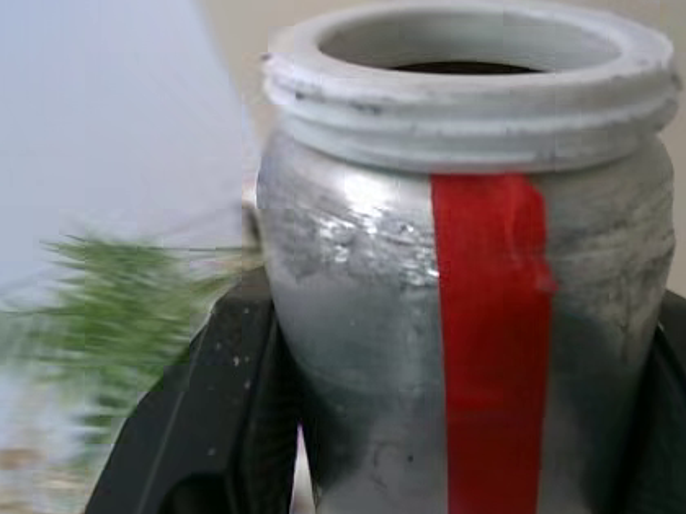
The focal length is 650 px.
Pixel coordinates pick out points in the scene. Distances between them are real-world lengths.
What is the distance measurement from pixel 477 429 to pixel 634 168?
2.9 cm

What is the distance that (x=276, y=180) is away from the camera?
6.6 cm

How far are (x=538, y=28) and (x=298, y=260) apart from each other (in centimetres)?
3.8

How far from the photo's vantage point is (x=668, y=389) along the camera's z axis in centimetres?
6.4

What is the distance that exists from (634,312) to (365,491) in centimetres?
3.5

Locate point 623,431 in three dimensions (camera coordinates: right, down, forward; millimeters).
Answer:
(31, 19, 69)

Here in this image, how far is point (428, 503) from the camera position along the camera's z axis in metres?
0.069

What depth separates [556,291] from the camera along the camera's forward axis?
0.056 m

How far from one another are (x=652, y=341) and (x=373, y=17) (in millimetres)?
48

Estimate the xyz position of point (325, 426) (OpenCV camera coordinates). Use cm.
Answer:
(-0.2, 1.9, 7.2)

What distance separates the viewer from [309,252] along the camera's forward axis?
0.204 ft

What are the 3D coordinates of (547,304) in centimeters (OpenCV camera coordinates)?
(1.8, 0.4, 5.6)

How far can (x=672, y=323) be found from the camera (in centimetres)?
7.0

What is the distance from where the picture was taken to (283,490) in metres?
0.076

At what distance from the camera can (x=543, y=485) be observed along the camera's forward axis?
6.7 centimetres

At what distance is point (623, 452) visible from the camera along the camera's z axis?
72 millimetres
